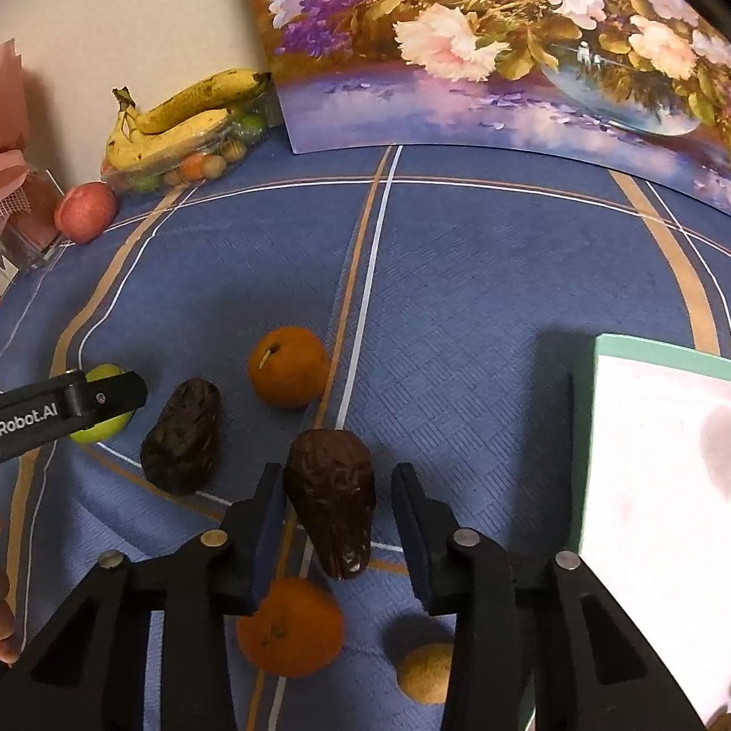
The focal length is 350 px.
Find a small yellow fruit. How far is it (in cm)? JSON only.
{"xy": [423, 673], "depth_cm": 8.2}
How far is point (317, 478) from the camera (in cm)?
11.1
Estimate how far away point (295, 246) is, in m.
0.204
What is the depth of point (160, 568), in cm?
6.8
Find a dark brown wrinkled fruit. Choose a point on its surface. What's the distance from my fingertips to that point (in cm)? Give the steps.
Where the fingertips would meet: at (338, 478), depth ≈ 12.9 cm
Dark brown wrinkled fruit: at (329, 476), depth ≈ 11.0 cm
Forward = object depth - fingertip depth = 11.0 - 12.9 = -1.9 cm
Right of the fingertips ≈ -0.3 cm
Down from the fingertips ≈ -0.6 cm
Total distance = √(forward² + right² + down²) = √((-1.9)² + (-0.3)² + (-0.6)²) = 2.0 cm
